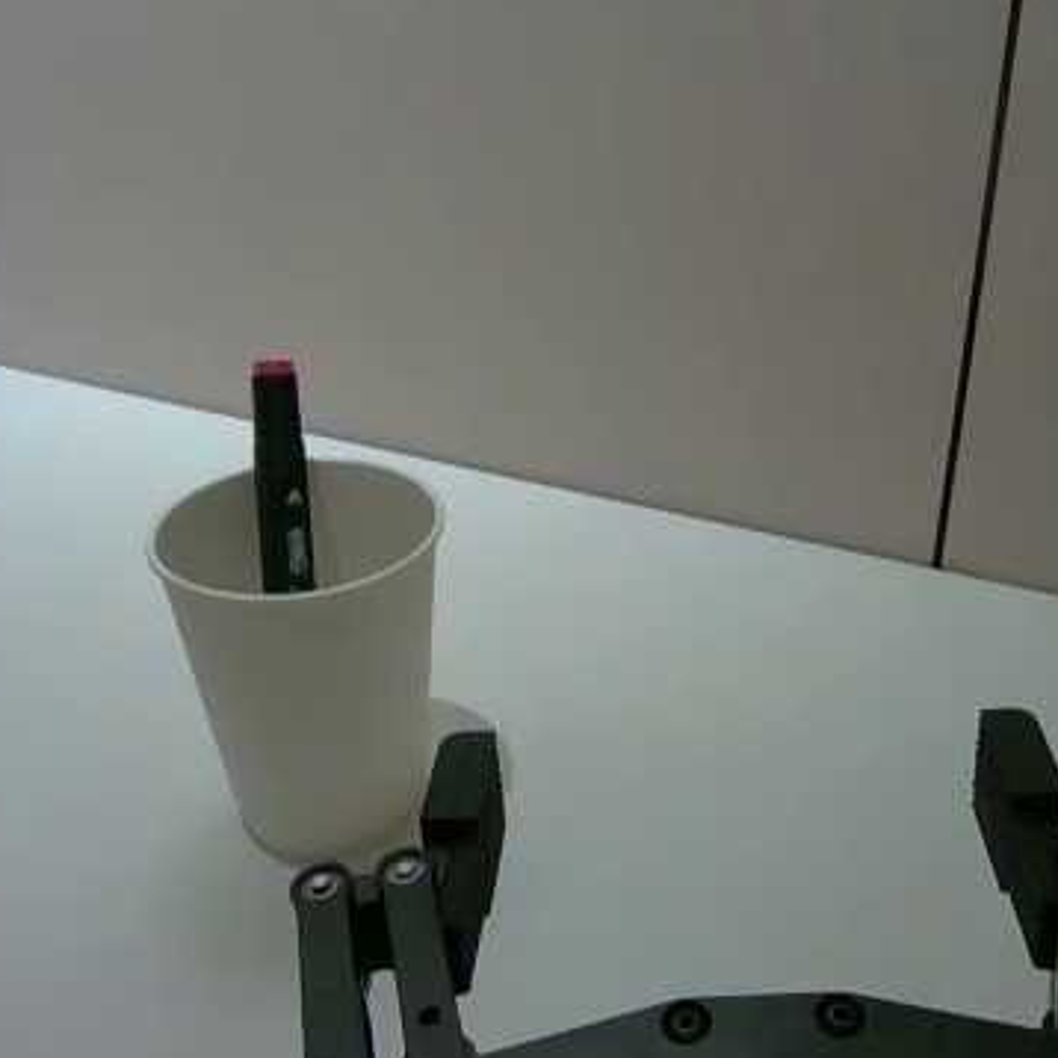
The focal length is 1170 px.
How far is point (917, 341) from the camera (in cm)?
52.8
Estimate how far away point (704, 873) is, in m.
0.391
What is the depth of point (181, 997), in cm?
34.2
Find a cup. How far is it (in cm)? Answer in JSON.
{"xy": [308, 666], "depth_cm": 34.4}
